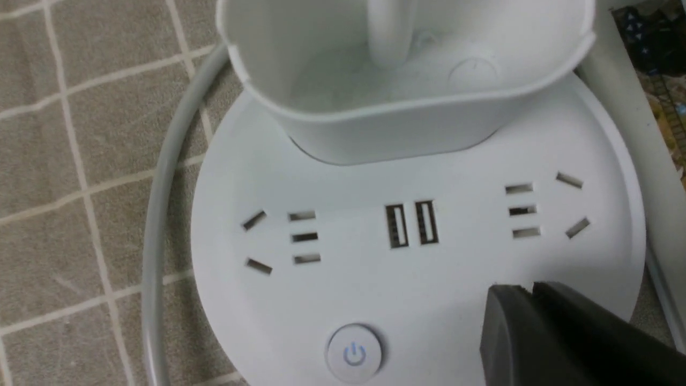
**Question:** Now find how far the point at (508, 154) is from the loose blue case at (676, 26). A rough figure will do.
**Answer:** There isn't a loose blue case in this view.

